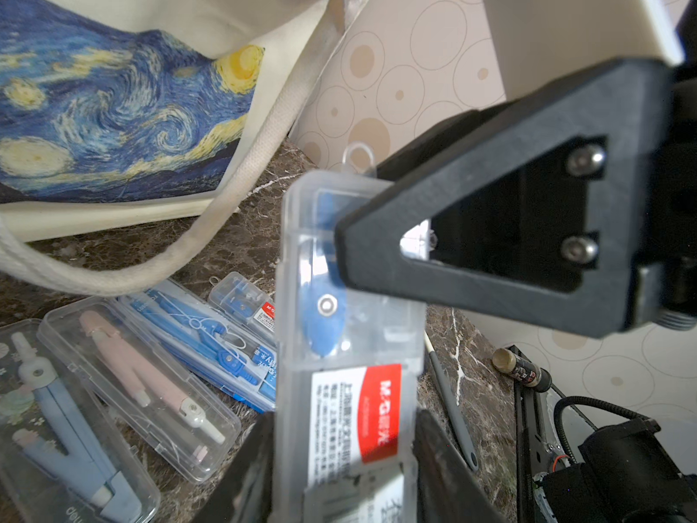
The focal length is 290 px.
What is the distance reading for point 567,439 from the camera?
0.479 metres

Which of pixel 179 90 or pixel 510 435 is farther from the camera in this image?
pixel 510 435

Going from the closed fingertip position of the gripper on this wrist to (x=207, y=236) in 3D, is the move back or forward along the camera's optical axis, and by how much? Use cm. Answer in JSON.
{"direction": "forward", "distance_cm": 8.3}

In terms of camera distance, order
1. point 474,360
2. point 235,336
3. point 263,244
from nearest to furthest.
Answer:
point 235,336, point 263,244, point 474,360

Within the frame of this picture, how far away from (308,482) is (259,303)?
0.781 ft

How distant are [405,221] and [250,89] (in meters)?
0.240

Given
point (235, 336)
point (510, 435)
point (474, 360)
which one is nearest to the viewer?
point (235, 336)

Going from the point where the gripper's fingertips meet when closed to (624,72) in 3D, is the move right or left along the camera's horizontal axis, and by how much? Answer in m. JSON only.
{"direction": "right", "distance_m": 0.062}

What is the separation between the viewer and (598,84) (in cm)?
6.5

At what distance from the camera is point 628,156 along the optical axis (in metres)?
0.069

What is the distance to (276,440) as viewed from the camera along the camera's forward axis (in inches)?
2.83

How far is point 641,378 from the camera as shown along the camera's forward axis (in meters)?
0.559

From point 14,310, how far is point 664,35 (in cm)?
33.6

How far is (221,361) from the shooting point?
23.5 cm

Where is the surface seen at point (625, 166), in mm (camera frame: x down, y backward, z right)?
(-21, -70, 65)

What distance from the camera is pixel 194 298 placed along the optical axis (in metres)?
0.257

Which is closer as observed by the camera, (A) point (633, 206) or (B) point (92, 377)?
(A) point (633, 206)

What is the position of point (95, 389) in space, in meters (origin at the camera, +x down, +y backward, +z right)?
(0.074, -0.177, -0.157)

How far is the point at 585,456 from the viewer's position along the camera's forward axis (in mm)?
328

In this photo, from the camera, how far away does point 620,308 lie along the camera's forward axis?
7.9 centimetres

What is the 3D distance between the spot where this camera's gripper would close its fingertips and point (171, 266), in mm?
131

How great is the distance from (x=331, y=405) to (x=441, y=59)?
0.663 metres

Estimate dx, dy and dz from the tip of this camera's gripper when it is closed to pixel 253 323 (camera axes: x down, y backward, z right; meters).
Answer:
(0.005, -0.178, -0.088)

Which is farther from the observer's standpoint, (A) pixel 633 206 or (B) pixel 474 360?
(B) pixel 474 360

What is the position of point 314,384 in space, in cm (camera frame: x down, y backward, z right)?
(2.8, -7.0, -0.8)

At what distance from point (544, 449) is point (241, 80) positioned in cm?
57.7

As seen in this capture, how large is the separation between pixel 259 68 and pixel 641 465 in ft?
1.602
